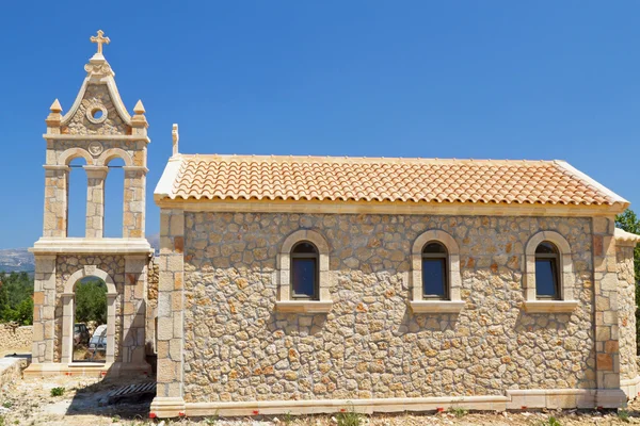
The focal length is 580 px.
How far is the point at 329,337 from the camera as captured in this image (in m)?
11.2

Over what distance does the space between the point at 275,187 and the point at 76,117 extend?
8549 mm

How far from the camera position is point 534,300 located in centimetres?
1165

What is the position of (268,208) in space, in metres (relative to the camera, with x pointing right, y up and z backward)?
(-1.01, 0.09, -11.27)

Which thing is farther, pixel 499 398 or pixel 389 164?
pixel 389 164

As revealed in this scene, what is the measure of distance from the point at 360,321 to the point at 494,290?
2.81 m

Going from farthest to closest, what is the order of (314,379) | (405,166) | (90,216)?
(90,216)
(405,166)
(314,379)

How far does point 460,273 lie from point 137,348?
9.62m

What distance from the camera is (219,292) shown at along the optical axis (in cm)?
1112

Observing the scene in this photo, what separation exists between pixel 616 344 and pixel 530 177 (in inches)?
158

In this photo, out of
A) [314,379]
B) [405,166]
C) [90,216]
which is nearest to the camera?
[314,379]

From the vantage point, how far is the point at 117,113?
17.1 meters

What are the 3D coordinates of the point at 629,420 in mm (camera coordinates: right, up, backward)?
(6003, -4019, -11203)

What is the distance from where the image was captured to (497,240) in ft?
38.5

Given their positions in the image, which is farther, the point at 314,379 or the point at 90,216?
the point at 90,216

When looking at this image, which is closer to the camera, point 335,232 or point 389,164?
point 335,232

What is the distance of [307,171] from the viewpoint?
13.0 metres

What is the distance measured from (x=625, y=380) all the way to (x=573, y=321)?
8.08 feet

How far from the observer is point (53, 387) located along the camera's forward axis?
14.8 meters

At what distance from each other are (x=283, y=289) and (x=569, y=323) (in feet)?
19.2

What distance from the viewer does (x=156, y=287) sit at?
17891 mm

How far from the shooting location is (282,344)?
1114 centimetres

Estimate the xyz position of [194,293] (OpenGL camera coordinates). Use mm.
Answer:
(-2399, -1542, -11070)
